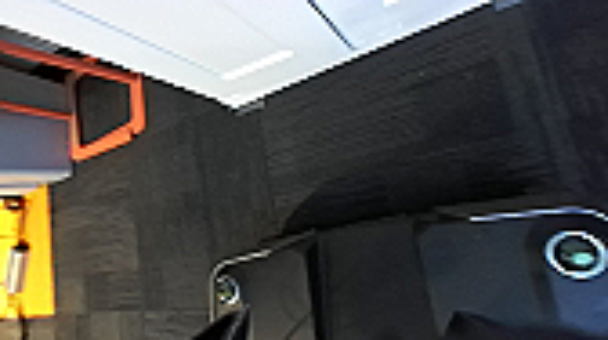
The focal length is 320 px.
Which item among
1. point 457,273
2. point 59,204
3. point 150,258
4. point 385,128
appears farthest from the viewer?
point 59,204

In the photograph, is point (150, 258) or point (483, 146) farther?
point (150, 258)

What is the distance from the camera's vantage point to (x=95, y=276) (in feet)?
4.132

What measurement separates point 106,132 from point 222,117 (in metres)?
0.589

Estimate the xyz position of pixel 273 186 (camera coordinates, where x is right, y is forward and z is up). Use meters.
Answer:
(-0.063, 0.905, -0.038)

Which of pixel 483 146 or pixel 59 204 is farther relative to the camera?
pixel 59 204

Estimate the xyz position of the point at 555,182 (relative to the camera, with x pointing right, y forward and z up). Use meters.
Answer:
(0.499, 0.602, -0.019)

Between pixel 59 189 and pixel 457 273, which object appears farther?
pixel 59 189

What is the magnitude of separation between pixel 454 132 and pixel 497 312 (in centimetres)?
40.6

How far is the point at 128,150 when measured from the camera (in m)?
1.244

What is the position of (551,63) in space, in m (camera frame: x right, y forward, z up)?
(0.508, 0.621, 0.217)

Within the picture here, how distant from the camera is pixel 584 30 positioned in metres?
0.600

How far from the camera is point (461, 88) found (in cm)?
69.5

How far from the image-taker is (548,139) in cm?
61.3

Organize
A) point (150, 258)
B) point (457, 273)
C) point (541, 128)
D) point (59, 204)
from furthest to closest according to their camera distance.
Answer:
1. point (59, 204)
2. point (150, 258)
3. point (541, 128)
4. point (457, 273)

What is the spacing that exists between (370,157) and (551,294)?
45.6cm

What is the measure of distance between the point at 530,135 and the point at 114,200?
1.360 metres

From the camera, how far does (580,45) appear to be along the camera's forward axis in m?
0.601

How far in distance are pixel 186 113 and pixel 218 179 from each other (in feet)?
0.932

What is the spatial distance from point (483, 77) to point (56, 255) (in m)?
1.766

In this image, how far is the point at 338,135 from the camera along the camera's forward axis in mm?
824

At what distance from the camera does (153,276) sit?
1100 millimetres

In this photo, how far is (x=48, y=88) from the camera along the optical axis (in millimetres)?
1379
